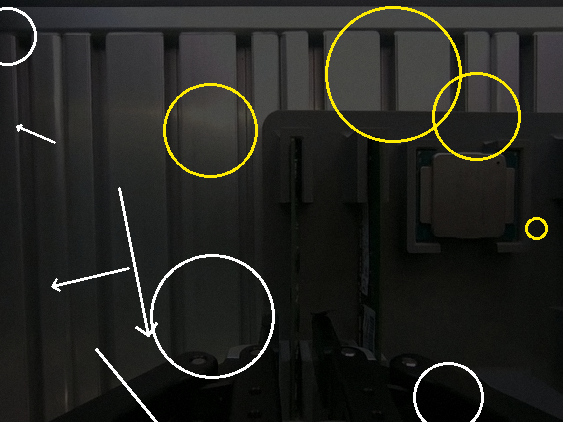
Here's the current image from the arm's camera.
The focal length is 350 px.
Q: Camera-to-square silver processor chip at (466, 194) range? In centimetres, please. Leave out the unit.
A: 17
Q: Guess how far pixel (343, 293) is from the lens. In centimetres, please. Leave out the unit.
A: 19
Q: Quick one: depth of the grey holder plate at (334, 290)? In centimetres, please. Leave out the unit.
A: 19
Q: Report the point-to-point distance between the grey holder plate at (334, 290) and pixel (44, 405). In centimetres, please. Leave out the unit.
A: 17
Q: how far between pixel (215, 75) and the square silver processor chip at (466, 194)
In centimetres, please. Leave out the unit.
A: 15
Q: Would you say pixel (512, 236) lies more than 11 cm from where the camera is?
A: Yes.
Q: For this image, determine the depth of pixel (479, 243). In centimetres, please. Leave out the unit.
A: 19
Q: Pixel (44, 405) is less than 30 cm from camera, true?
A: Yes.
